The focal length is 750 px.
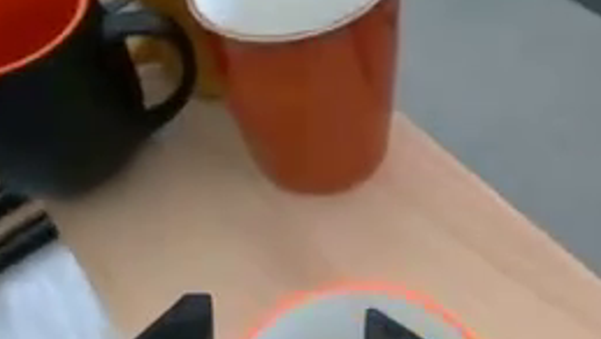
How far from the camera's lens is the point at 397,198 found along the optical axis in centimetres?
39.1

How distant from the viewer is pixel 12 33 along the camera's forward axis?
374mm

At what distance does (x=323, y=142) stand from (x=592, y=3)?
1739mm

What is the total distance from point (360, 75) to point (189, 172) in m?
0.13

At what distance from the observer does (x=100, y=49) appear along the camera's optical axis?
0.36 metres

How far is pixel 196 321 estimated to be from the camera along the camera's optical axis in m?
0.09

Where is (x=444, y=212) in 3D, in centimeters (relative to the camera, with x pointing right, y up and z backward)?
(6.9, -2.2, -38.2)

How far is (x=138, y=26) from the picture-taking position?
1.212 ft

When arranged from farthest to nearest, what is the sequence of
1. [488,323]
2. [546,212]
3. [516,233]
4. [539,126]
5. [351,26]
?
[539,126]
[546,212]
[516,233]
[488,323]
[351,26]

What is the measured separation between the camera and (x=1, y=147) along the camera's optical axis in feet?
1.19

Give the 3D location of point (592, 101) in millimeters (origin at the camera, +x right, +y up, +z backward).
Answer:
(622, 146, -1716)

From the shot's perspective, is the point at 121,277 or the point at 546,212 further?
the point at 546,212

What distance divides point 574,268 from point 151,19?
0.758 feet

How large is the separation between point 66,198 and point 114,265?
5.9 cm

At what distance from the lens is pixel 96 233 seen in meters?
0.40

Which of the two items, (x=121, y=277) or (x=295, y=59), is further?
(x=121, y=277)

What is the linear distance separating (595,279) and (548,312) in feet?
0.09

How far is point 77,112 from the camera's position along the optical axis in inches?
14.18

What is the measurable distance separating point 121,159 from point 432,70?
150.7 cm

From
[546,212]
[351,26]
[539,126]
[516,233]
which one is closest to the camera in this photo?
[351,26]

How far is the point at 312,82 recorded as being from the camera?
32.6 cm

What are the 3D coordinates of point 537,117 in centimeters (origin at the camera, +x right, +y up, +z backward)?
(50.3, 11.1, -170.5)

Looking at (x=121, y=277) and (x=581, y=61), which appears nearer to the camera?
(x=121, y=277)
